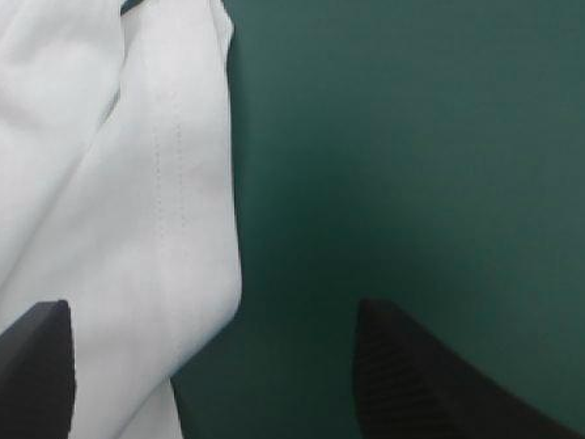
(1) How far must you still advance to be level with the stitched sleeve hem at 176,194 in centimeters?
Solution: 6.4
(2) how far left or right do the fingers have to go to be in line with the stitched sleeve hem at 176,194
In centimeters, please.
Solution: 0.9 left
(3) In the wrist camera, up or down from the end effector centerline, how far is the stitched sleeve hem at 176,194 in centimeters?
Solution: 0.5 up
